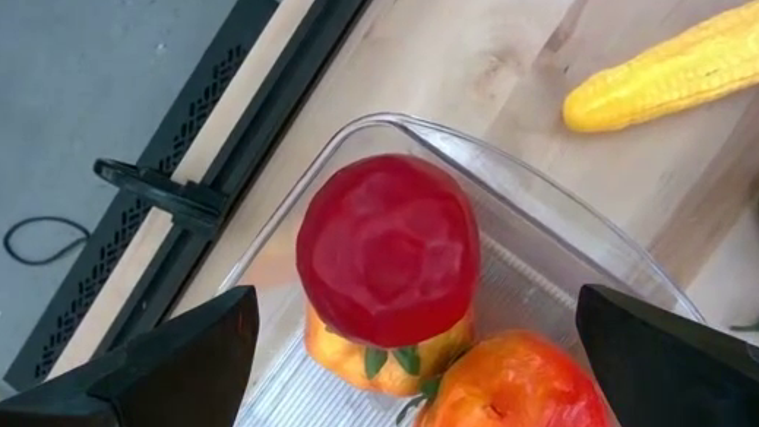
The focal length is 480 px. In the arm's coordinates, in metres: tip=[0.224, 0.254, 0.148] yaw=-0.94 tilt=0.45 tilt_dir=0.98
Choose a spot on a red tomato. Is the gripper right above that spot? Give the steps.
Red tomato: pixel (388, 246)
Spot straight below the gripper: (428, 297)
Offset right in the image: about -0.012 m
Offset up in the image: about 0.015 m
Image right, in the arm's axes = (cos(yaw), sin(yaw)) = (cos(-0.94), sin(-0.94)) = (0.590, -0.808)
Image up, in the arm's axes = (-sin(yaw), cos(yaw)) = (0.808, 0.590)
Move = offset right * image right + offset up * image up = -0.012 * (0.590, -0.808) + 0.015 * (0.808, 0.590) = (0.005, 0.019) m
Goal = tip + move = (0.224, 0.254) + (0.005, 0.019) = (0.229, 0.273) m
Distance to move = sqrt(0.005^2 + 0.019^2) = 0.01965 m
Lined up (within 0.02 m)? 0.01965 < 0.02, so yes
